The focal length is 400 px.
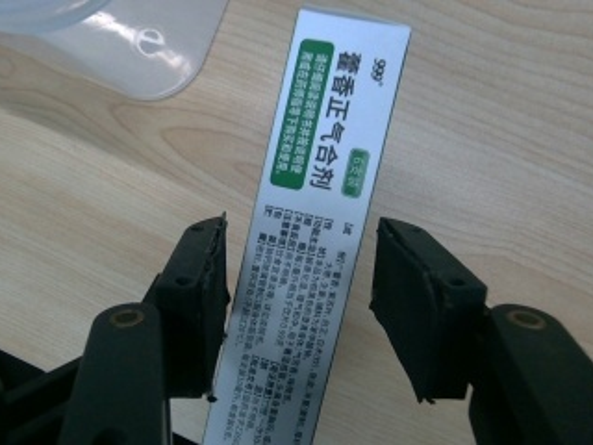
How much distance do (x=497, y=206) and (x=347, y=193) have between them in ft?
0.400

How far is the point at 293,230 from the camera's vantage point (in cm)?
10.1

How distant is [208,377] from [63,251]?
15.3cm

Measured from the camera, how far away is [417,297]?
0.081m

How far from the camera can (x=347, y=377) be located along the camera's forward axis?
195 mm

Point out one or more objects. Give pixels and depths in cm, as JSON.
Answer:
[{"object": "box", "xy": [330, 186], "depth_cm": 10.0}]

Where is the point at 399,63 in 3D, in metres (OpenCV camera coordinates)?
(0.024, -0.038, 0.098)

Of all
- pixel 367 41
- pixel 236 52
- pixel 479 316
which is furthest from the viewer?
pixel 236 52

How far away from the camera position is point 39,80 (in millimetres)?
189

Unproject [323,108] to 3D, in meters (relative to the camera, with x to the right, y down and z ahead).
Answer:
(0.006, -0.028, 0.098)

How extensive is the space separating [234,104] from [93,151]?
0.239ft

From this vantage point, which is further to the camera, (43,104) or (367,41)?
(43,104)

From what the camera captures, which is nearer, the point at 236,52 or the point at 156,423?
the point at 156,423

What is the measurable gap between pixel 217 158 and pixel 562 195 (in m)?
0.160

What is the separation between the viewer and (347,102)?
98 millimetres

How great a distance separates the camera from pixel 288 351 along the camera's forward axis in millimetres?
103

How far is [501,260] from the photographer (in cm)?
19.3

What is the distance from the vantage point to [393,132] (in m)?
0.191
